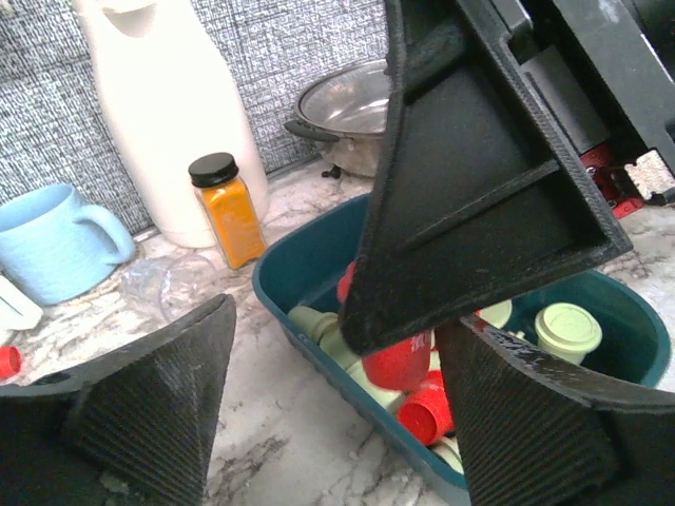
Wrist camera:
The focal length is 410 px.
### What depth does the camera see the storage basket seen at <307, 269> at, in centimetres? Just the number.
35.3

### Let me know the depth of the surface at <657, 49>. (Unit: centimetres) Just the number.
9.6

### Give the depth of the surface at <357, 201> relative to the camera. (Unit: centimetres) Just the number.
36.0

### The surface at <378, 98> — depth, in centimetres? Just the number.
60.1

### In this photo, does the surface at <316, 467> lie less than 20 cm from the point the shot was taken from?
No

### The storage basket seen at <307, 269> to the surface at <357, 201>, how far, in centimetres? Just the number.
7.3

